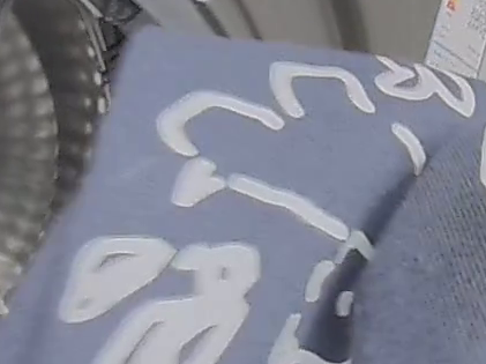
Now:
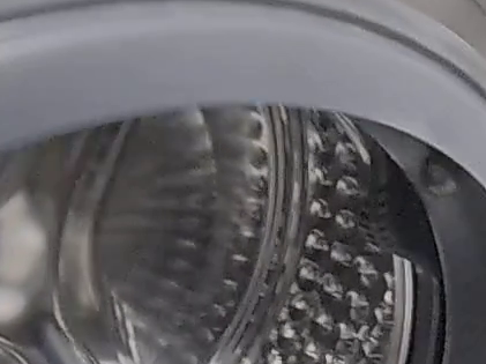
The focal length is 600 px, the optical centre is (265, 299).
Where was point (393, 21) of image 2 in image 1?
out of view
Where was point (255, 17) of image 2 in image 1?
out of view
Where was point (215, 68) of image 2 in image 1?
out of view
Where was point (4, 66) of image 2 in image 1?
out of view
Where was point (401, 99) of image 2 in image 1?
out of view
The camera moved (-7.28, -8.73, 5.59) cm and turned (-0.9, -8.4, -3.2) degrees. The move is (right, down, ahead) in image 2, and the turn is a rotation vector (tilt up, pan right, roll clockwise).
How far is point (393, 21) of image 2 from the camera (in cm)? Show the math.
Match in image 1: out of view, so can't triangulate
Depth by eye ≈ 10.6 cm
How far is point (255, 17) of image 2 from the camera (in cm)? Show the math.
Match in image 1: out of view, so can't triangulate
Depth by eye ≈ 8.9 cm
